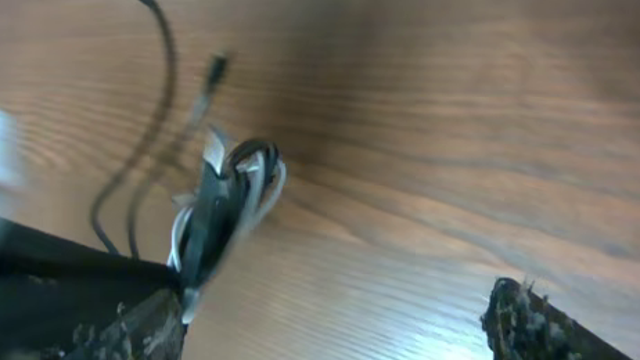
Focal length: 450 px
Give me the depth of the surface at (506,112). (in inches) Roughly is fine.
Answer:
around 9 inches
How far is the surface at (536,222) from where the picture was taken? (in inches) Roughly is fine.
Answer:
around 8 inches
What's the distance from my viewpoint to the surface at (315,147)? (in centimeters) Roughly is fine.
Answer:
around 29 centimeters
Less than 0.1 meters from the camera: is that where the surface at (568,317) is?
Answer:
no
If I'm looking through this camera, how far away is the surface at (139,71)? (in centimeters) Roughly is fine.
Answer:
around 41 centimeters
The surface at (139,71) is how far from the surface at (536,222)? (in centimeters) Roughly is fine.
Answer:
around 35 centimeters
